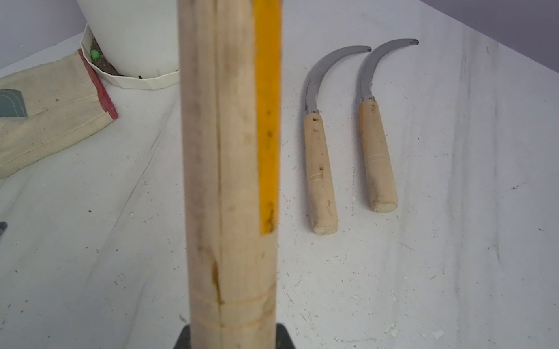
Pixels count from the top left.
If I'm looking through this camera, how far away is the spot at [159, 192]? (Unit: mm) About 259 millimetres from the camera.
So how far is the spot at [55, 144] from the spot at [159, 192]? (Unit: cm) Just about 12.1 centimetres.
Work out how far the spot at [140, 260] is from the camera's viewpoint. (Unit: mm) The camera is 225 millimetres from the spot at [140, 260].
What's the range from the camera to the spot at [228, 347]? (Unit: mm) Estimated at 59 millimetres.
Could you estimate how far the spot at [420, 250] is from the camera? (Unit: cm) 27.5 centimetres.
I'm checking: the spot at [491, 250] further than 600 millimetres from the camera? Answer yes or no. no
